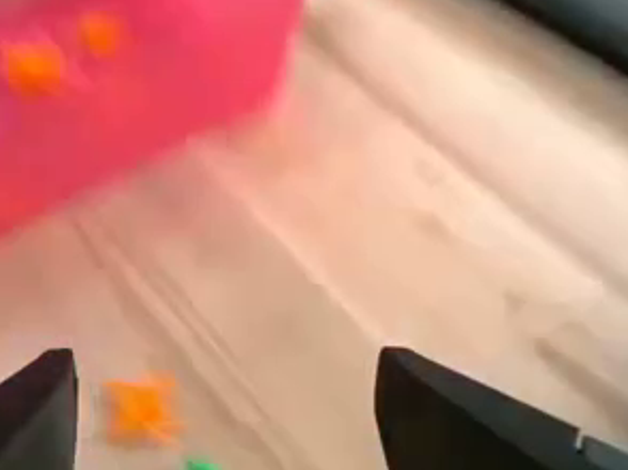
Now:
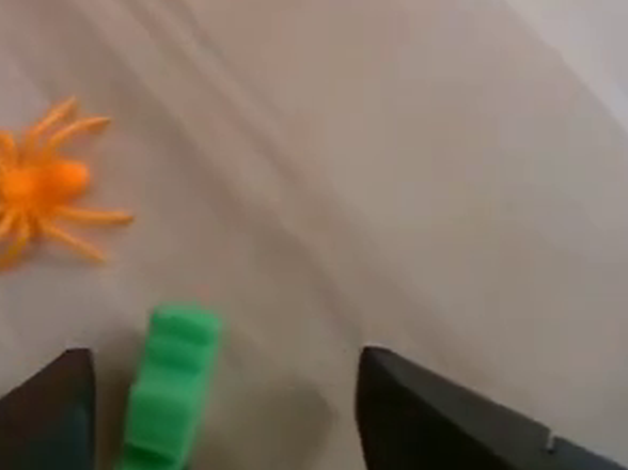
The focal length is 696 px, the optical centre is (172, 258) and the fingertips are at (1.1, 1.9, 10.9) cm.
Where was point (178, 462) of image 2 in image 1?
out of view
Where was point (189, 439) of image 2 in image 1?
out of view
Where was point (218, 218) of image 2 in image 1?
[226, 429]
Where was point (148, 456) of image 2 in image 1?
out of view
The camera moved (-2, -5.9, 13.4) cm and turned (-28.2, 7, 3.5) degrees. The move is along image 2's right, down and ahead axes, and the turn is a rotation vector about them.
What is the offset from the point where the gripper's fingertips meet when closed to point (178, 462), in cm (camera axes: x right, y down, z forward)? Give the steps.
In image 1: out of view, so can't triangulate
Depth by eye ≈ 10.6 cm
Right of the camera = (x - centre x) · depth / focal length = (178 - 172) · 10.6 / 696 = 0.1 cm
Down from the camera = (y - centre y) · depth / focal length = (462 - 258) · 10.6 / 696 = 3.1 cm
From the fingertips = (right, down, depth) - fingertips = (0.1, 3.1, 10.6) - (1.1, 1.9, 10.9) = (-1.0, 1.2, -0.3) cm
Between the fingers? maybe
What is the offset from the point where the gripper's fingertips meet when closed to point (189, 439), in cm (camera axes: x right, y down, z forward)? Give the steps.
In image 1: out of view, so can't triangulate
Depth by eye ≈ 10.7 cm
Right of the camera = (x - centre x) · depth / focal length = (189 - 172) · 10.7 / 696 = 0.3 cm
Down from the camera = (y - centre y) · depth / focal length = (439 - 258) · 10.7 / 696 = 2.8 cm
From the fingertips = (right, down, depth) - fingertips = (0.3, 2.8, 10.7) - (1.1, 1.9, 10.9) = (-0.8, 0.9, -0.2) cm
Between the fingers? yes
